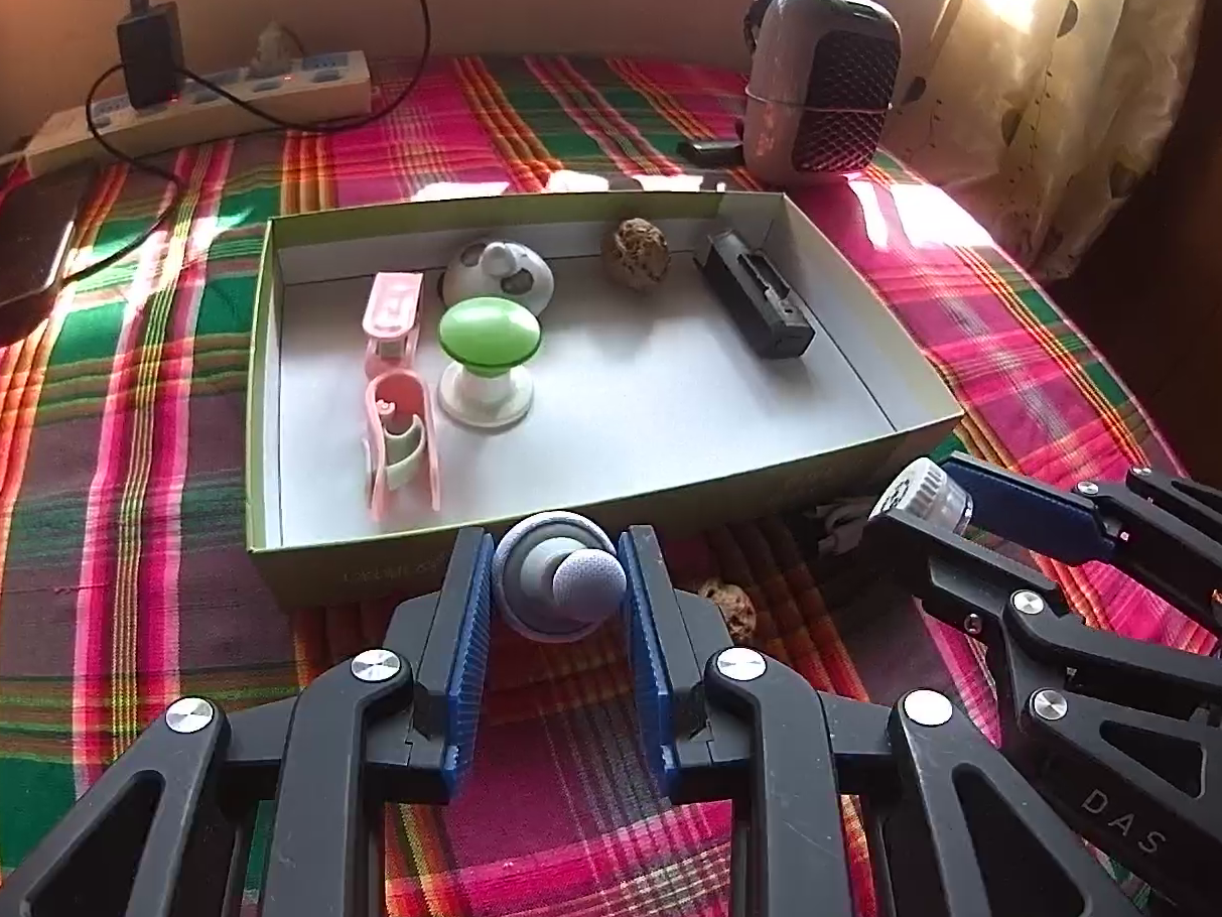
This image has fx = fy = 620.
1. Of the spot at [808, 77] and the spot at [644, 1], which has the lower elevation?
The spot at [644, 1].
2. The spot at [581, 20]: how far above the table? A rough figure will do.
Roughly 33 millimeters.
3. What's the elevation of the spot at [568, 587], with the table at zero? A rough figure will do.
Roughly 74 millimeters.
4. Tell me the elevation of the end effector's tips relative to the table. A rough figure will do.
Roughly 48 millimeters.
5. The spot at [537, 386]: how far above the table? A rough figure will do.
Roughly 0 millimeters.
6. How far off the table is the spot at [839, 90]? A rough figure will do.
Roughly 77 millimeters.
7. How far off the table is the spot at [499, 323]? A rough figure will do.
Roughly 35 millimeters.
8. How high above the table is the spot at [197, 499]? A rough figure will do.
Roughly 0 millimeters.
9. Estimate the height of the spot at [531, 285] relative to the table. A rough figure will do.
Roughly 21 millimeters.
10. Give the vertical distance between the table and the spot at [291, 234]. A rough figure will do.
Roughly 29 millimeters.
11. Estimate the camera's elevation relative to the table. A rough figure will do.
Roughly 167 millimeters.
